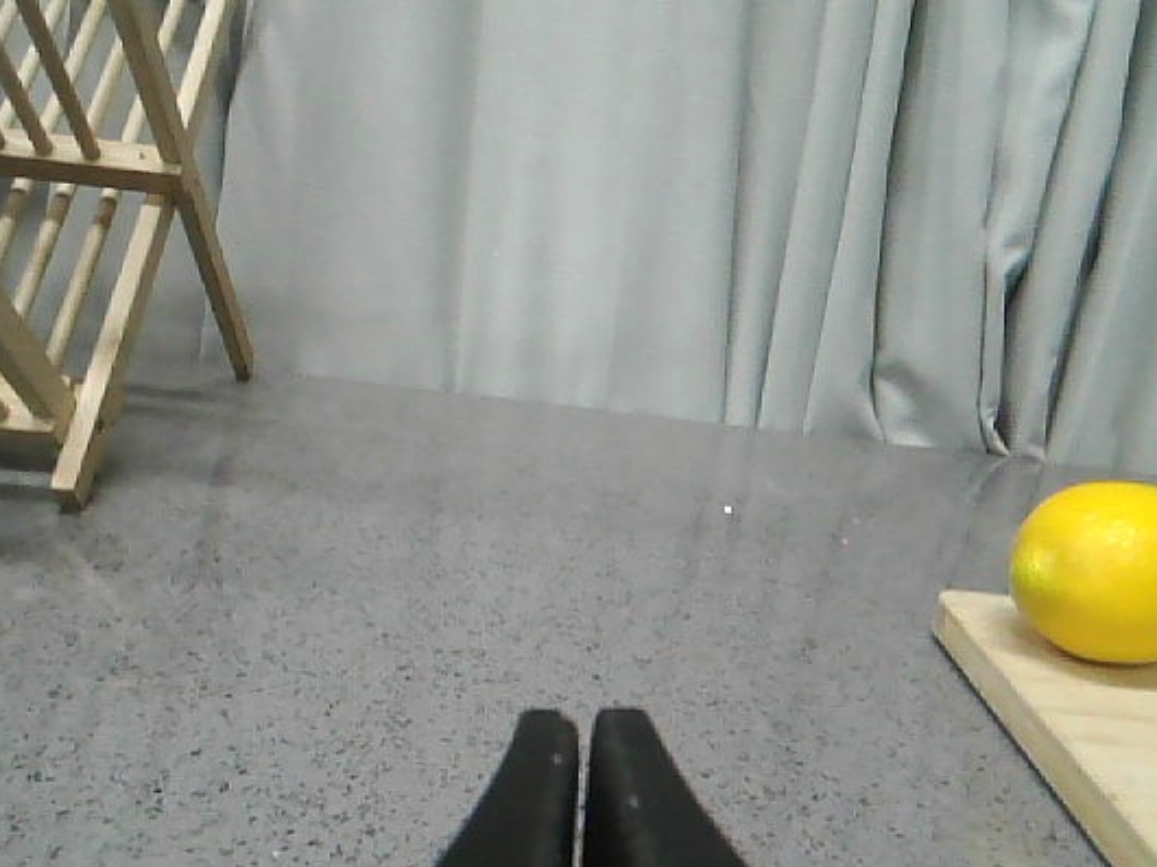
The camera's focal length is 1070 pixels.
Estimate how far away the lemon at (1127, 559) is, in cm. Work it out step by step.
Real size ≈ 6.6 cm
Endpoints: (1127, 481), (1127, 664)
Size in pixels = 664 - 481 = 183 px
Depth = focal length * real size / size in pixels = 1070 * 6.6 / 183 = 38.6 cm
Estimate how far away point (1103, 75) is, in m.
0.693
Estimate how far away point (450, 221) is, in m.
0.754
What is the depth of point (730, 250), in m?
0.753
